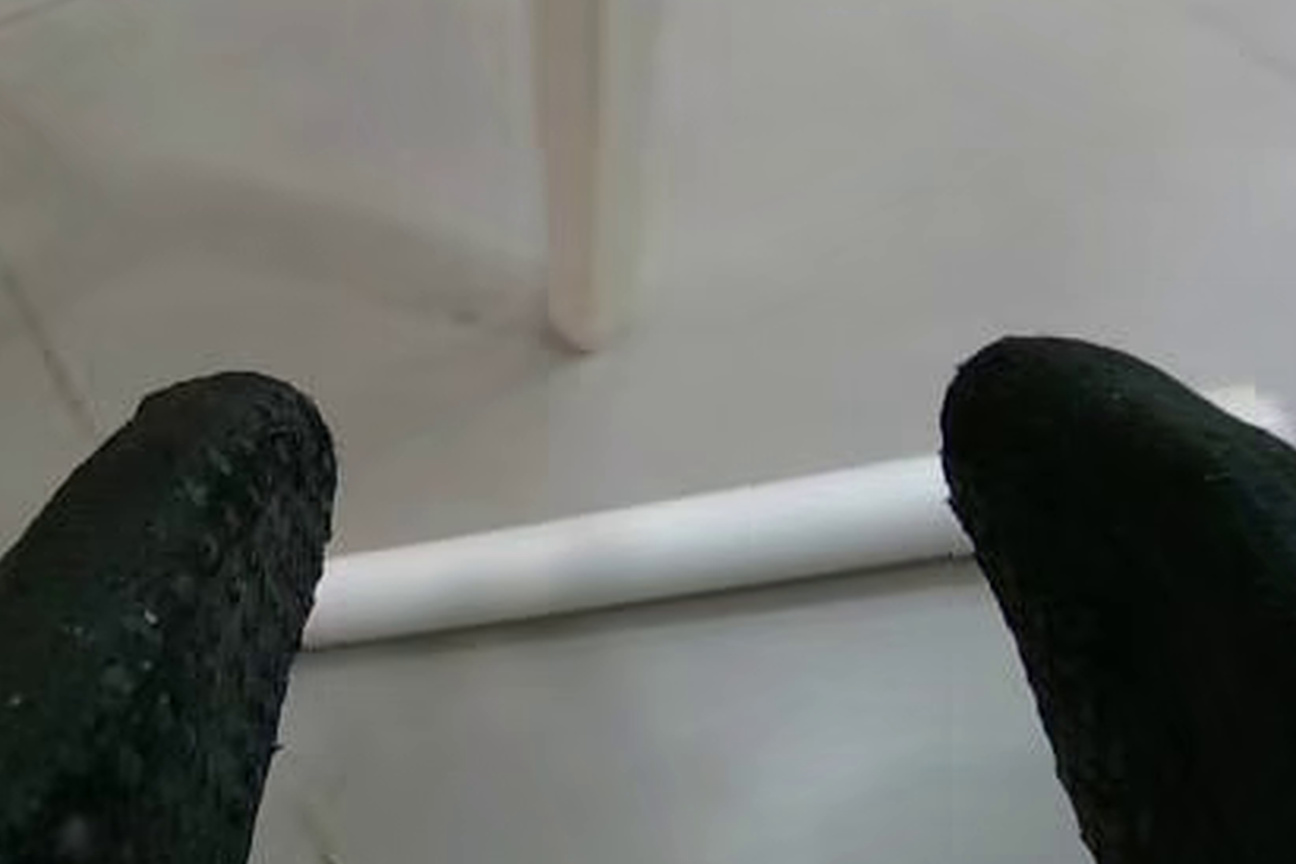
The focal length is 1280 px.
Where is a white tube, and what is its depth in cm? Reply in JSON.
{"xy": [859, 518], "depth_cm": 46.6}
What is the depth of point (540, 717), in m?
0.457
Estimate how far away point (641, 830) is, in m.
0.435
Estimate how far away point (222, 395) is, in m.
0.092
